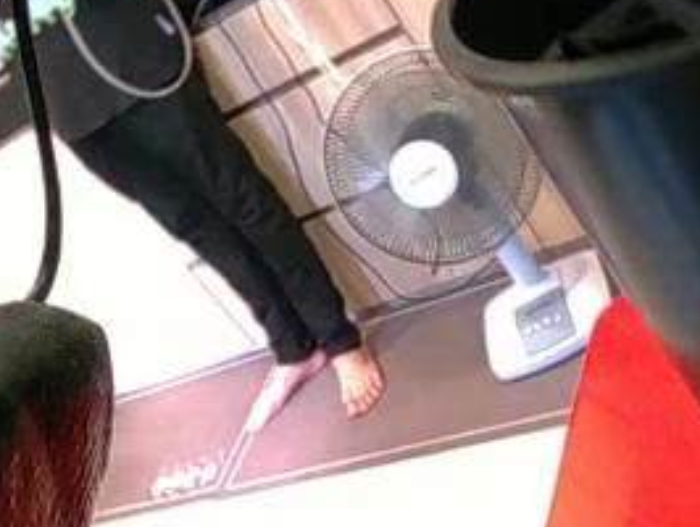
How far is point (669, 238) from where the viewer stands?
0.38 metres

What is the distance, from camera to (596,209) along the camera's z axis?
40.1cm

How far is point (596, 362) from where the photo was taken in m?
0.63

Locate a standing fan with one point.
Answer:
(430, 185)

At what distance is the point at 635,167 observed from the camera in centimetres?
35.7

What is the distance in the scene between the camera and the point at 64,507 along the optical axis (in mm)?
80

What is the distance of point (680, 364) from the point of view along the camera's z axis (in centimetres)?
46.0

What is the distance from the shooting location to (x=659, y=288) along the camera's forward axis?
16.16 inches

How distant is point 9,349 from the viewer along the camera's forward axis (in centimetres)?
7.9
